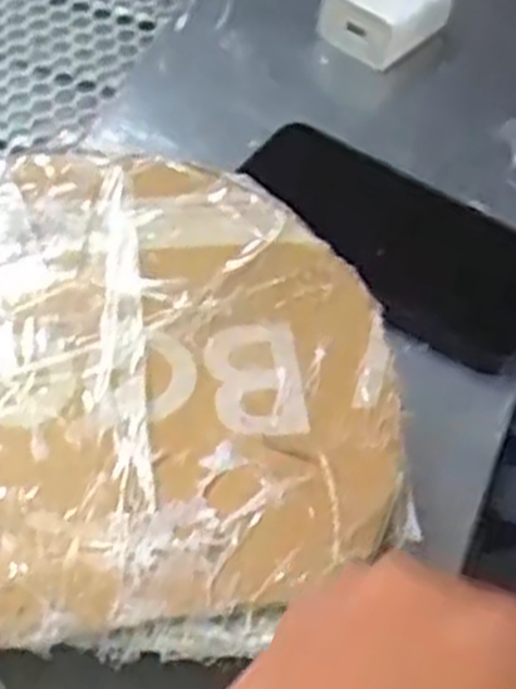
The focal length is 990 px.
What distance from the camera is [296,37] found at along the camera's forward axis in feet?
1.925

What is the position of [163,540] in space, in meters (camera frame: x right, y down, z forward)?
(-0.029, 0.062, 0.308)

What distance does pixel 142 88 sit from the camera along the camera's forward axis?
567mm

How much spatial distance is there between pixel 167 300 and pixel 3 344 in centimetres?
6.2

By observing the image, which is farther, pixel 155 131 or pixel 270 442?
pixel 155 131

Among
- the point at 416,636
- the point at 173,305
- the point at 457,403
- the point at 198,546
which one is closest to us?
the point at 416,636

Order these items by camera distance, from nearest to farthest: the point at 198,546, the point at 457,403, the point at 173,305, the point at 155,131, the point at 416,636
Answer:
the point at 416,636 < the point at 198,546 < the point at 173,305 < the point at 457,403 < the point at 155,131

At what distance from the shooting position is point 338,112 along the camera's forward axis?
1.837ft

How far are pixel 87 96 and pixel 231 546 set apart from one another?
0.347m

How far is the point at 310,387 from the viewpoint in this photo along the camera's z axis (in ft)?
1.148

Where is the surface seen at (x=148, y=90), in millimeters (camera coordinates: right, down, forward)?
(-61, -138, 563)

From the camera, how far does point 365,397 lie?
34.9 cm

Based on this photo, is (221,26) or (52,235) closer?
(52,235)

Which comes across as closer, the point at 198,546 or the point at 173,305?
the point at 198,546

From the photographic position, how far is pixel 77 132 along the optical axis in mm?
559

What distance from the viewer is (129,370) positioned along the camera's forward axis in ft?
1.133

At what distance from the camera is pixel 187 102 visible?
54.8cm

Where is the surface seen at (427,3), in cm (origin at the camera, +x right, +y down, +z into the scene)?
(8.9, -18.2, 57.9)

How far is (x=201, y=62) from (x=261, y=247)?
22.4 centimetres

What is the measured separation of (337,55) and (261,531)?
13.28 inches

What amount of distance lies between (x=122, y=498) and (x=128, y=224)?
117mm

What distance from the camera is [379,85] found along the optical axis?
57.2 cm

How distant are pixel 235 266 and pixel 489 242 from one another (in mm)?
176
